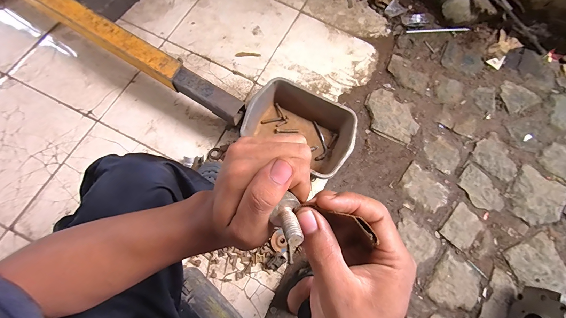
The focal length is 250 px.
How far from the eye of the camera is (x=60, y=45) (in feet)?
2.983

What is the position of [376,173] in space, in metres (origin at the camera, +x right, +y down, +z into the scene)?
(0.329, 0.049, 0.864)

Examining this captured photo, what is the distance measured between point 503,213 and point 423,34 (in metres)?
0.735

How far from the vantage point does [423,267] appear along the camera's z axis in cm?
77.1

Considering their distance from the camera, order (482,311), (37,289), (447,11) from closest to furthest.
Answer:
(37,289), (482,311), (447,11)

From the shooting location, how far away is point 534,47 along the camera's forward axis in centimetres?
97.4

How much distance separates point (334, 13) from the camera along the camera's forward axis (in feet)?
3.412

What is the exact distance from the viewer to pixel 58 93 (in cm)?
86.2

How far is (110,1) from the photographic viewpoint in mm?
911

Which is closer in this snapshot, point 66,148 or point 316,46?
point 66,148

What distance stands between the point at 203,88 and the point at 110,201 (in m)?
0.514

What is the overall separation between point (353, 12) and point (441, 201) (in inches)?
32.58

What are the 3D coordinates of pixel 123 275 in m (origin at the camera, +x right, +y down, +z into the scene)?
(-0.154, 0.113, 0.238)

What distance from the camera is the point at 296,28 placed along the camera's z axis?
0.997 m

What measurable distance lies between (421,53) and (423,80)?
12.8cm

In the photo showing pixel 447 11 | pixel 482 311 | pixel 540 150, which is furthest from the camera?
pixel 447 11

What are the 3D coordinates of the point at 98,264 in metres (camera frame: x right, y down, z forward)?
(-0.171, 0.098, 0.229)

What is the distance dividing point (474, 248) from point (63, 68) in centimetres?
154.7

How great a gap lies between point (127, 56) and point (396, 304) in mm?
916

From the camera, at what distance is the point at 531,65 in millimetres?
966

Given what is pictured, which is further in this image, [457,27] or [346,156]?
[457,27]

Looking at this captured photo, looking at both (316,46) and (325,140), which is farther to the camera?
(316,46)

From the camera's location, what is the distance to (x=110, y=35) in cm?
77.2
